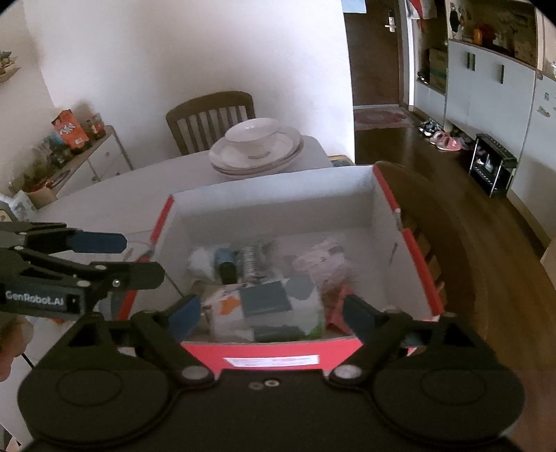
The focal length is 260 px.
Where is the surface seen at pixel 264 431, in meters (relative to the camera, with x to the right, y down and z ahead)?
(-0.002, 0.036, 0.038)

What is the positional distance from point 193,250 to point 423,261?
0.323 m

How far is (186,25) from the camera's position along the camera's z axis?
83.2 cm

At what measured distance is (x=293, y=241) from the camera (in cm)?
38.2

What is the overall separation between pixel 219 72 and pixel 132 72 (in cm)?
45.9

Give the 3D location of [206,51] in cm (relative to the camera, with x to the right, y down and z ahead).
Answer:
(-31.2, -86.1, 94.5)

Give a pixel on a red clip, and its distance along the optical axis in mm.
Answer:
(335,313), 267 mm

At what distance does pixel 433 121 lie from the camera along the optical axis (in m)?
1.988

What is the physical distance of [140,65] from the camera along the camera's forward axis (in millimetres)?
941

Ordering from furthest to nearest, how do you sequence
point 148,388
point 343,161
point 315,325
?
point 343,161 > point 315,325 > point 148,388

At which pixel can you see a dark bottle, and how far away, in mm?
[224, 264], 338 mm

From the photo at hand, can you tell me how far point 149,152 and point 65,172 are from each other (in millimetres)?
531

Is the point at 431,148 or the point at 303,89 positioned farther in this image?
the point at 431,148

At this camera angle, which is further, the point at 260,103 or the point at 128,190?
the point at 260,103

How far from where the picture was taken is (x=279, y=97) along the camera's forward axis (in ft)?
3.765

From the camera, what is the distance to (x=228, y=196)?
342mm

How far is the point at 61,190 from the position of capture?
30.90 inches

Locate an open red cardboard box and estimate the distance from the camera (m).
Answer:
[278, 202], 0.348 m

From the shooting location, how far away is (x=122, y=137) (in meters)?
1.215

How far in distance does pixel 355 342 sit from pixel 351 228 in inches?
9.11
